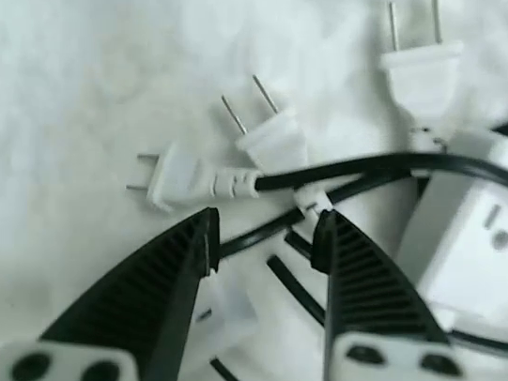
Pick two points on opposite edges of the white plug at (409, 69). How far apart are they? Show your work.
Actual span ≈ 2.1 cm
Opposite edges: (382, 66), (457, 76)
Apparent span = √((457 - 382)² + (76 - 66)²) = 76 px
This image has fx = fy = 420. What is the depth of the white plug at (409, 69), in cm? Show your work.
Distance from the camera = focal length · actual span / apparent span = 420 · 2.1 / 76 = 11.6 cm
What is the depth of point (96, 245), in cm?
17.4
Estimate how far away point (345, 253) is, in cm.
11.0
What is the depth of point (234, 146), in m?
0.154
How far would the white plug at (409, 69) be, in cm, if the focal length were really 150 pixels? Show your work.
Distance from the camera = focal length · actual span / apparent span = 150 · 2.1 / 76 = 4.1 cm
